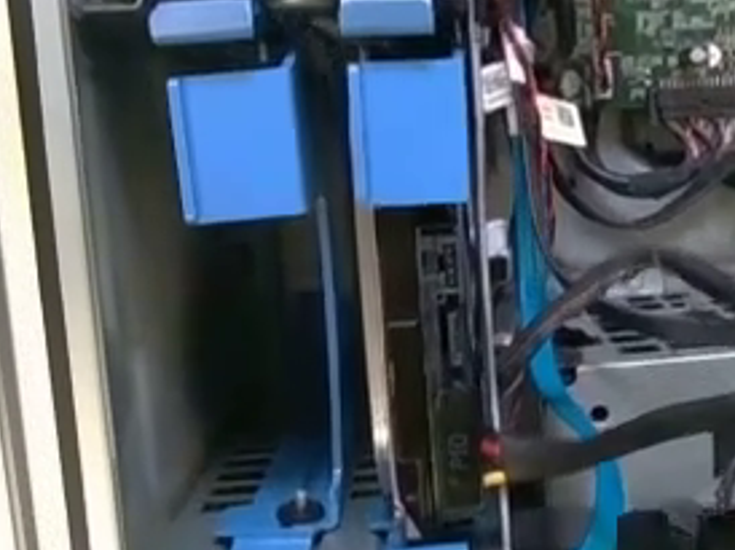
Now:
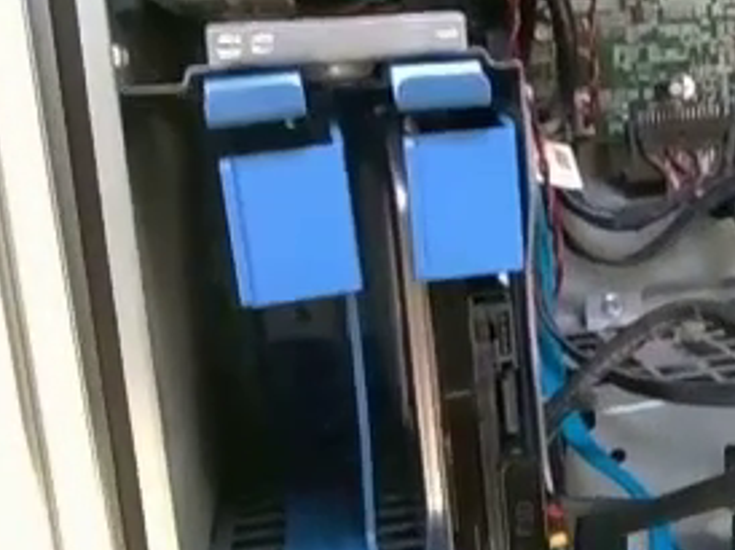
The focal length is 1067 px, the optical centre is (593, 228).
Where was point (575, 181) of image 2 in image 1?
[577, 138]
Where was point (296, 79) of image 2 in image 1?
[246, 2]
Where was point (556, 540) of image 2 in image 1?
[493, 477]
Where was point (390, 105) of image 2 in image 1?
[348, 37]
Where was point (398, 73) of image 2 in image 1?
[345, 0]
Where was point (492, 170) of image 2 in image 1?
[438, 100]
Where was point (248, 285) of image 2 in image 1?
[192, 204]
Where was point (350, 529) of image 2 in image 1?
[324, 466]
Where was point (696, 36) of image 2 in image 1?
[723, 3]
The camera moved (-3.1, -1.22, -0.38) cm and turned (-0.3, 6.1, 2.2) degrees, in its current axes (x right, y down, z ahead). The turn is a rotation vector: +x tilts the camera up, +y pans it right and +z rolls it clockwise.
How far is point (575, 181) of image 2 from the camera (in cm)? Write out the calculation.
Same point in image 1: (577, 138)
Lens distortion: small
With the camera's turn undone = (577, 138) rotated by (0.3, -6.1, -2.2) degrees = (459, 135)
Disparity in x = 459 - 575 = -116 px
Pixels from centre = 459 - 593 = -134 px
Depth = (focal length × move right - pixels from centre × move ahead) / disparity = (1067 × (-3.1) - (-134) × (-0.38)) / (-116) = (-3307.7 - 50.92) / (-116) = -3358.62 / (-116) = 29.0 cm
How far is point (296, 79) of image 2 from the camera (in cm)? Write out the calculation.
Same point in image 1: (246, 2)
Lens distortion: small
With the camera's turn undone = (246, 2) rotated by (0.3, -6.1, -2.2) degrees = (106, 3)
Disparity in x = 106 - 296 = -190 px
Pixels from centre = 106 - 593 = -487 px
Depth = (focal length × move right - pixels from centre × move ahead) / disparity = (1067 × (-3.1) - (-487) × (-0.38)) / (-190) = (-3307.7 - 185.06) / (-190) = -3492.76 / (-190) = 18.4 cm
